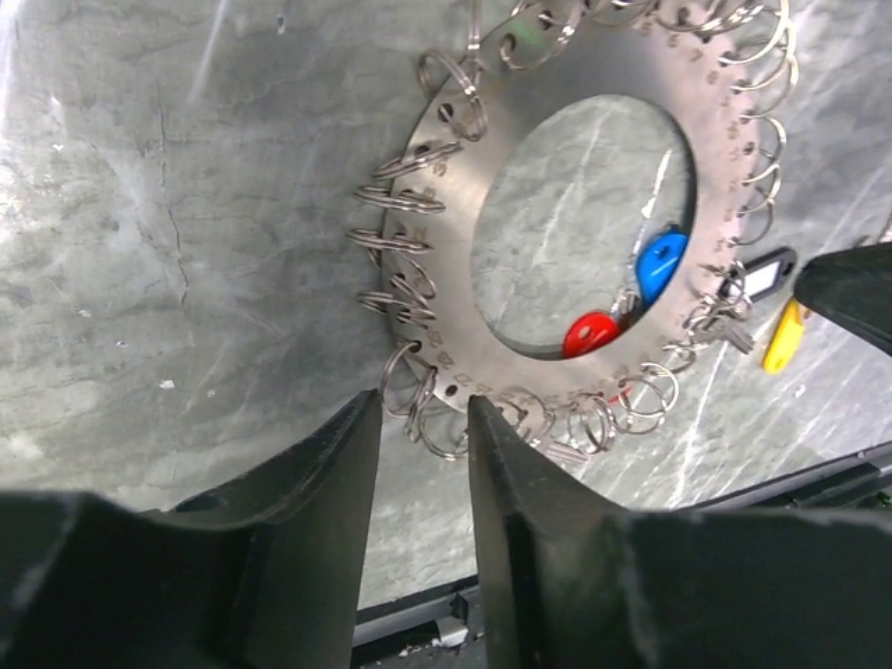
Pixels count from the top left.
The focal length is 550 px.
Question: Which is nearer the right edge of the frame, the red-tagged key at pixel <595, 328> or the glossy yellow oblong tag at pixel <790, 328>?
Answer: the glossy yellow oblong tag

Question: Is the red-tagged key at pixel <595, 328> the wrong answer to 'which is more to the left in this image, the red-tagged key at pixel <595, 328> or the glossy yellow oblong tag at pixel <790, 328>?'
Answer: no

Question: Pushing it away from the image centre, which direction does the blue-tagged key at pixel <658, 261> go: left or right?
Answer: right

